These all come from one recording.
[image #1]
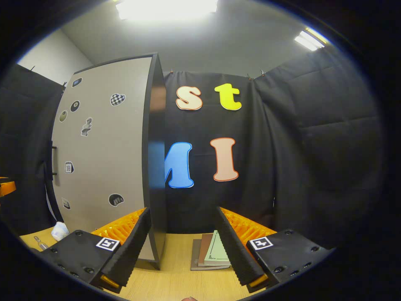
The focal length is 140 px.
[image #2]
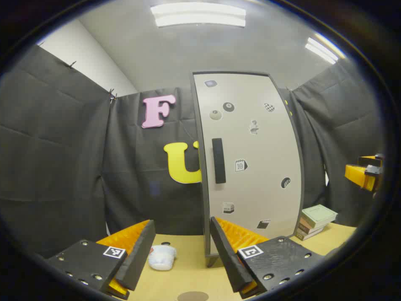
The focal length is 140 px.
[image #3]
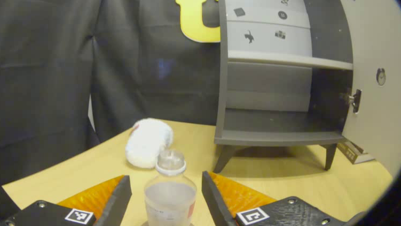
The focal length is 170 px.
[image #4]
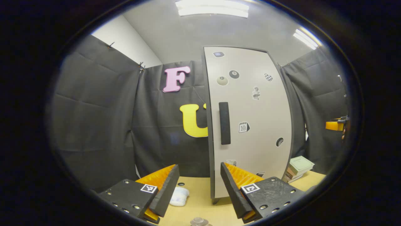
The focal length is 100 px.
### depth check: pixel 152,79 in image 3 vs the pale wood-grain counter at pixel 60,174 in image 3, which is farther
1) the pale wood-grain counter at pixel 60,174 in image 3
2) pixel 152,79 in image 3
2

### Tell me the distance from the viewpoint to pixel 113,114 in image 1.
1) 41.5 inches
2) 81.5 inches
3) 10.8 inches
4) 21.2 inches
3

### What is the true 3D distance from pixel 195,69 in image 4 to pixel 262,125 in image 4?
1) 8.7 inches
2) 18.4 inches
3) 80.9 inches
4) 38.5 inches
4

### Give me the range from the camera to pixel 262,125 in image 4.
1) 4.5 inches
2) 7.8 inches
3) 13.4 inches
3

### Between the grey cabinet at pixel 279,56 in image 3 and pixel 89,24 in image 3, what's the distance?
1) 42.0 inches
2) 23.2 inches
1

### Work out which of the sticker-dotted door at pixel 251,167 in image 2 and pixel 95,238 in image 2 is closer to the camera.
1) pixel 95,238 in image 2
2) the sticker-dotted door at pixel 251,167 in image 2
2

